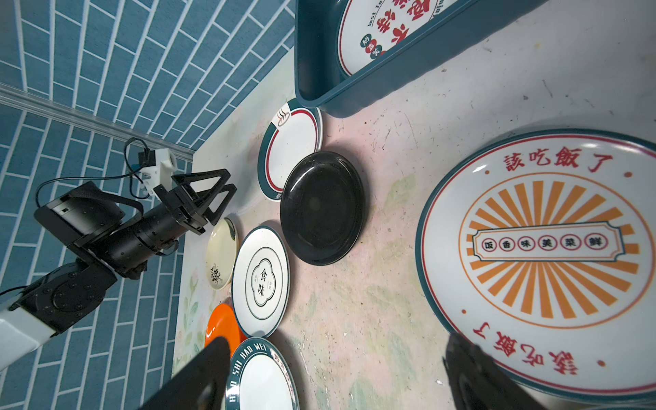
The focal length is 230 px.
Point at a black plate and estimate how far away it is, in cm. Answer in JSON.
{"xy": [322, 201], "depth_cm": 35.1}
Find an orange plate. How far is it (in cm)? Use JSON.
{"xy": [222, 325], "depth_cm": 48.0}
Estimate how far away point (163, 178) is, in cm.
36.9
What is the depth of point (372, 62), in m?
0.24
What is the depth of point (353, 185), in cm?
30.9
